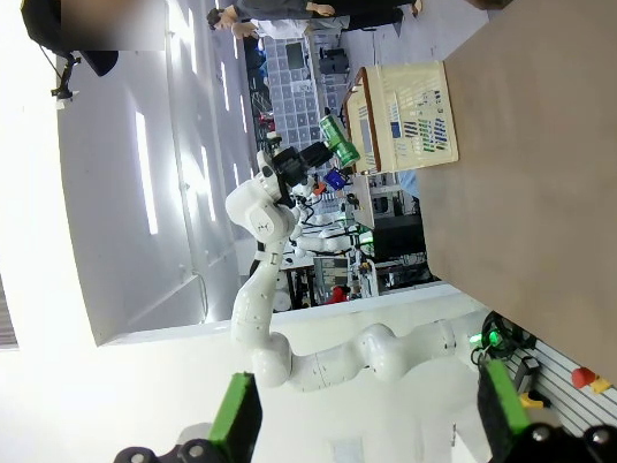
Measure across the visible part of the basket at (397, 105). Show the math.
Real span ≈ 24.2 cm
Edges: (390, 65), (407, 168)
Apparent span = √((407 - 390)² + (168 - 65)²) = 104 px
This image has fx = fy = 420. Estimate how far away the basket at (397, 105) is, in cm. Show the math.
Distance = focal length × real span / apparent span = 420 × 24.2 / 104 = 97.7 cm
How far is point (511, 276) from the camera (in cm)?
76.4
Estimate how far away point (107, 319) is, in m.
2.270
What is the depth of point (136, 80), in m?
3.206
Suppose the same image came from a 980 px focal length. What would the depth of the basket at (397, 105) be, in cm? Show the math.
Distance = focal length × real span / apparent span = 980 × 24.2 / 104 = 228.0 cm
